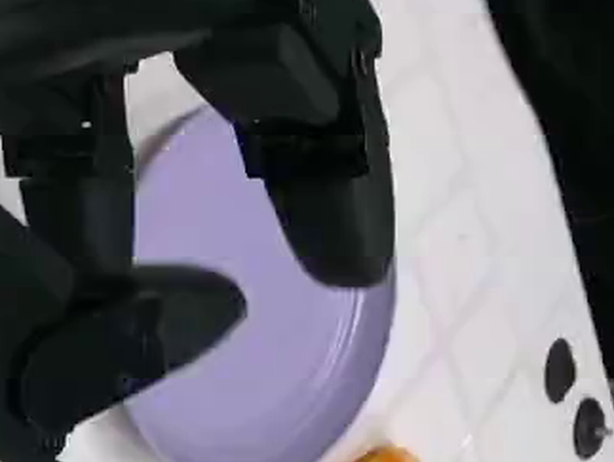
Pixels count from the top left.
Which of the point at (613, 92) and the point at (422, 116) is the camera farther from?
The point at (613, 92)

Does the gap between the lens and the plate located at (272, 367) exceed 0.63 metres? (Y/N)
N

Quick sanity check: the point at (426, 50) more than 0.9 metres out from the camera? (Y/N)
N

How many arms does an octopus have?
An octopus has eight arms.

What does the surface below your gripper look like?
It is a white surface with a faint diamond-shaped pattern of lines.

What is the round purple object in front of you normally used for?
It is normally used for holding or serving food.

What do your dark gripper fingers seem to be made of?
Black plastic or rubber

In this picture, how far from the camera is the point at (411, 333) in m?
0.504 metres

